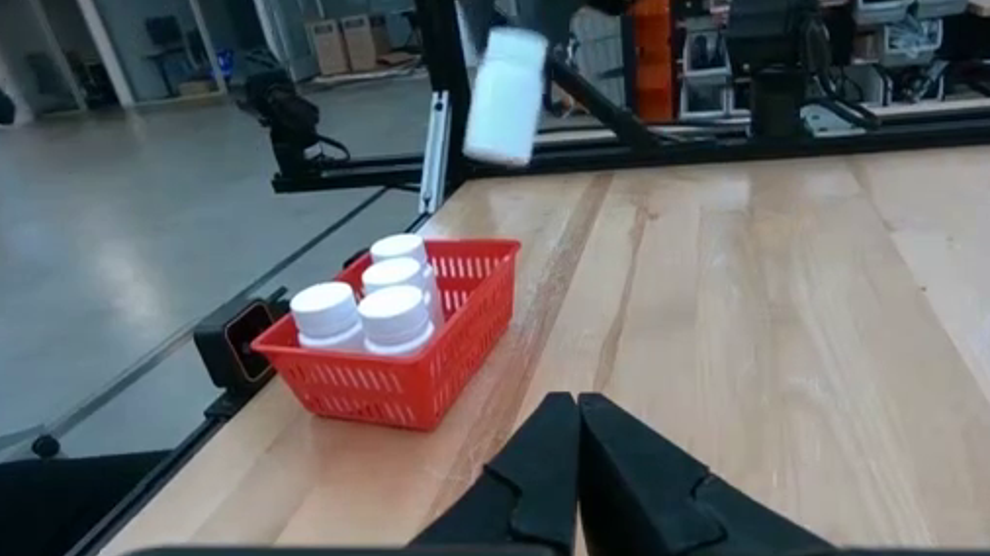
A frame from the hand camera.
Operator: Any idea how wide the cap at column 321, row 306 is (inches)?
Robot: 1.3
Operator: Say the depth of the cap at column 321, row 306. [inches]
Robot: 13.7
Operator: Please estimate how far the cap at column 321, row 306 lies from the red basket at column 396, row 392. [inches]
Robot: 2.5
